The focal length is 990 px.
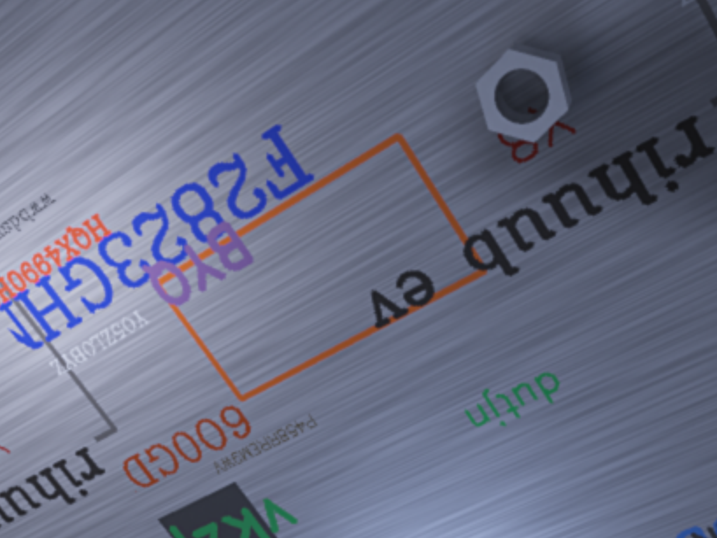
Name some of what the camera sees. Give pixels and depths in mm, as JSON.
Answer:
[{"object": "nut", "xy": [504, 113], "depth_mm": 194}]

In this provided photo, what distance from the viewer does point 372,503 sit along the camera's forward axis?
24.5 cm

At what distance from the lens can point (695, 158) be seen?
192mm

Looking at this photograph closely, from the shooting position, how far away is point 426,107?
0.204 meters

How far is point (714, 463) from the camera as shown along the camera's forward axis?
0.215 m

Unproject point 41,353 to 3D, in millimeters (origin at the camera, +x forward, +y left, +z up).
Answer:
(256, 79, -21)

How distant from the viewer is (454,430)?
230 millimetres

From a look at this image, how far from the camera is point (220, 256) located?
23.1 cm

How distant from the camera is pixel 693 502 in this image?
0.721 feet

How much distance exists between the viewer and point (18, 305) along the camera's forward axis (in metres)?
0.252

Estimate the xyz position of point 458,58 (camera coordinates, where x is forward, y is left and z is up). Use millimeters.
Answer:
(199, -20, 42)
